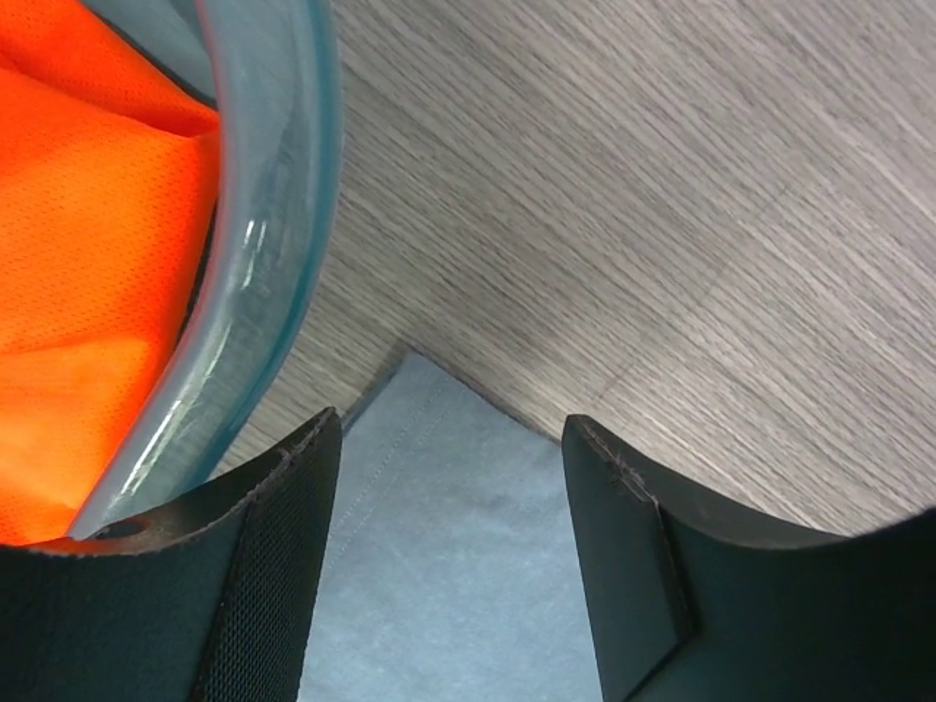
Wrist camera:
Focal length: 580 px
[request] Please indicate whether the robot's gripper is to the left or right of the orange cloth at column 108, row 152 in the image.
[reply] Right
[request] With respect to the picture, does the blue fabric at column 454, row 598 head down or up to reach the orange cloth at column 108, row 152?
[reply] Up
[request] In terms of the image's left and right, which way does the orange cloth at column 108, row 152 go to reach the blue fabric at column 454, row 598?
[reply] Right
